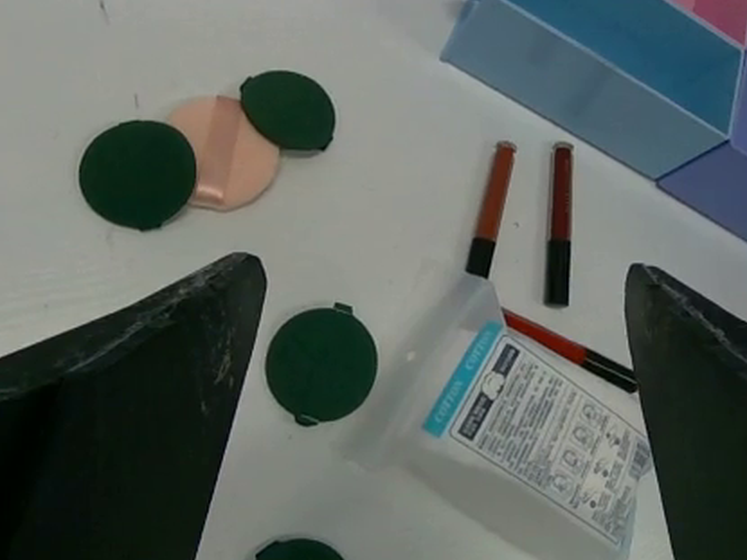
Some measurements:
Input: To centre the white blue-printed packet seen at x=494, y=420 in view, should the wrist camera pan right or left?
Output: right
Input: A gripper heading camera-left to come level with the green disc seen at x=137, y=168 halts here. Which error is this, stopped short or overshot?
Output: stopped short
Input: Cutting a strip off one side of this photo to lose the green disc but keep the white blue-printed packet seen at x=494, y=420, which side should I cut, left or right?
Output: left
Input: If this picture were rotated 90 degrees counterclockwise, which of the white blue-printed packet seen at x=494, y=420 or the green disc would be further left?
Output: the green disc
